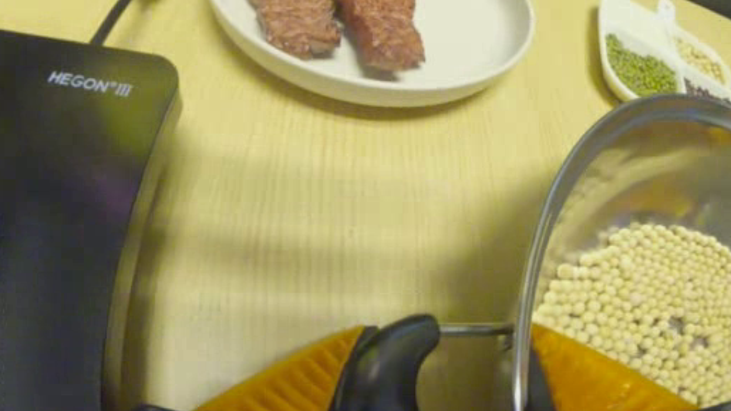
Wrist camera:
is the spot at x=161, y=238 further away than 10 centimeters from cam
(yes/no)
Yes
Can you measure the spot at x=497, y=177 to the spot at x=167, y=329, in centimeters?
17
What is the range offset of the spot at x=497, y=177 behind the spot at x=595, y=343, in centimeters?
5
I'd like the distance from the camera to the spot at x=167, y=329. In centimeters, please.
16
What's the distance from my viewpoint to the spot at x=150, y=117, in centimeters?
14
